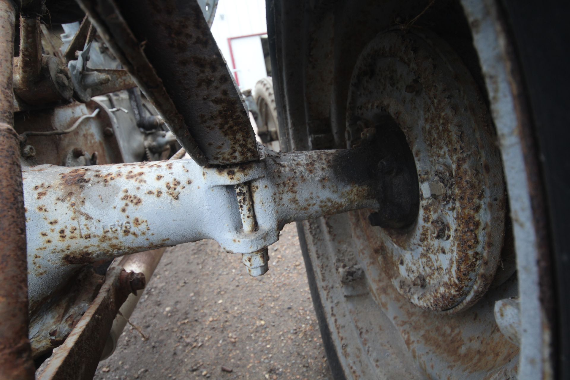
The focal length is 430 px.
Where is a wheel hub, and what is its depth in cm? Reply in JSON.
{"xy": [442, 167], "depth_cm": 55.7}
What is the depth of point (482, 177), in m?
0.509
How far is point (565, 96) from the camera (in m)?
0.268
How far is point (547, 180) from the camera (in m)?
0.275
